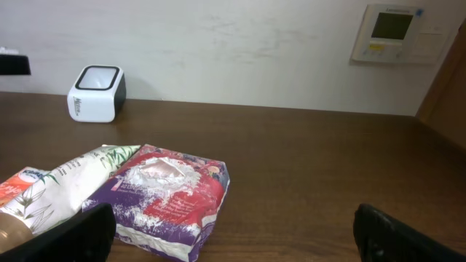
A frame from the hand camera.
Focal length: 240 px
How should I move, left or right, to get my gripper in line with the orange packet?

left

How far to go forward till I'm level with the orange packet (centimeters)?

16.0

